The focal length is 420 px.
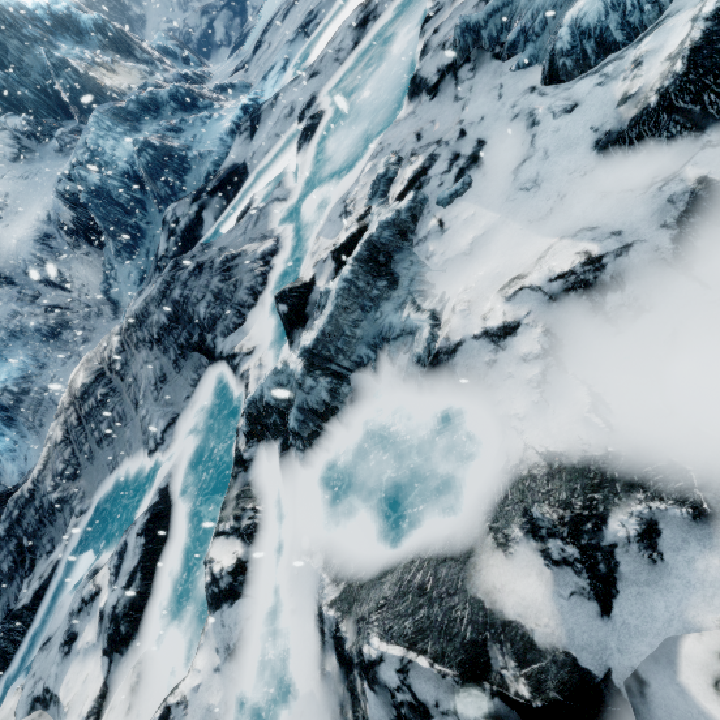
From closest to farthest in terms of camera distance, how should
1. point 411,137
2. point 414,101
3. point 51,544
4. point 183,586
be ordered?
point 183,586, point 411,137, point 414,101, point 51,544

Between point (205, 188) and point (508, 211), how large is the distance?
14656 mm

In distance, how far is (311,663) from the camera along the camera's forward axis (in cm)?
387

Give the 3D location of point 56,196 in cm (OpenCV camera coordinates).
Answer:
(-1475, -791, 2062)

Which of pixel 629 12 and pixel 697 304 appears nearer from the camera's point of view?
pixel 697 304

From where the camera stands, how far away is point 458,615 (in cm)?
283

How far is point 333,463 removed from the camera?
17.0ft

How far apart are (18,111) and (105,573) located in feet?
122

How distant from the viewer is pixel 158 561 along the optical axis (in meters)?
6.71

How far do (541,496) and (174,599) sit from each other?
20.0ft

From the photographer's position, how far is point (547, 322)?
374 cm

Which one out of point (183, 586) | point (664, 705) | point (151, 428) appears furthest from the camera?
point (151, 428)

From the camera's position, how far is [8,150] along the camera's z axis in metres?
28.8

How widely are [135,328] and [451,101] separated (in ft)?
29.1

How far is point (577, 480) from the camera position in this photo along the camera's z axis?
284cm

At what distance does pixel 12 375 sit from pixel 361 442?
70.5 ft

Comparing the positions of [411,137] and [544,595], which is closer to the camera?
[544,595]

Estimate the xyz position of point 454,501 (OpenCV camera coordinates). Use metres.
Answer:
(0.87, 1.31, 3.81)

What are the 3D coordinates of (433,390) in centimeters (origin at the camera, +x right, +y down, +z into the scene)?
(78, 33, 442)

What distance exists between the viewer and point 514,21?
5.97m

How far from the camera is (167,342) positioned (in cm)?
977

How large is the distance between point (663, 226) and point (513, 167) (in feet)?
7.05

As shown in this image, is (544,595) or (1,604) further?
(1,604)
